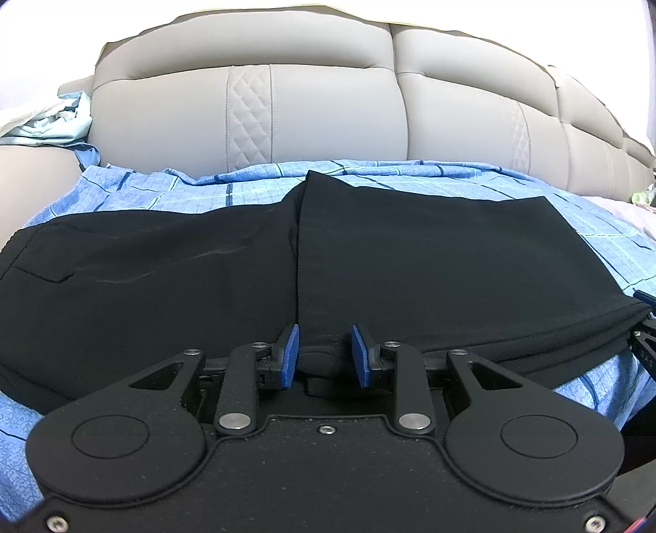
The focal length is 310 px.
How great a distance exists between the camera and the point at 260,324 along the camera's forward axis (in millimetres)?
146

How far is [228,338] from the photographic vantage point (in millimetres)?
136

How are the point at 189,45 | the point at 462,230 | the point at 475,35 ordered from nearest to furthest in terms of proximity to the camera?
the point at 462,230, the point at 189,45, the point at 475,35

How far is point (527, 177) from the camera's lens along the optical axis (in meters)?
0.616

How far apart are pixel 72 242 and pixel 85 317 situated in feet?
0.355

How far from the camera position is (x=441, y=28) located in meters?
0.566

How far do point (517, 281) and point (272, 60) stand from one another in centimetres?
57.4

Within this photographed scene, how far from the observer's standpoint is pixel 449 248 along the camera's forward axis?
0.211m

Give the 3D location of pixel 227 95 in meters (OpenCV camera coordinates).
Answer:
(-0.178, -0.298, 0.472)

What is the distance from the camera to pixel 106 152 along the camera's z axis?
0.438 m

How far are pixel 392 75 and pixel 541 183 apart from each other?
461 mm

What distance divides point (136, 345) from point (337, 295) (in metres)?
0.110

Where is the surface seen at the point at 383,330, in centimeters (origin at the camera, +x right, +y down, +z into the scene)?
(2.9, 3.6, 14.9)

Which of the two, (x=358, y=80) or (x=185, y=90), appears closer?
(x=185, y=90)

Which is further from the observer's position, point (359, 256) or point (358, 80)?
point (358, 80)

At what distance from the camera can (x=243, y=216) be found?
238mm

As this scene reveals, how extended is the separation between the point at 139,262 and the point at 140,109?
0.445 metres

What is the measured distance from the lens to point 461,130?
0.603 m

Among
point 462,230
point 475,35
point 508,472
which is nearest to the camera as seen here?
point 508,472

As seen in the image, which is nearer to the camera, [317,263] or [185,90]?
[317,263]

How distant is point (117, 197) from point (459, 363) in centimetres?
46.7

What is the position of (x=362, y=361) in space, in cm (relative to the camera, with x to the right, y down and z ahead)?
(1.3, 3.6, 10.4)

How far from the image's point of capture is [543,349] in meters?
0.137
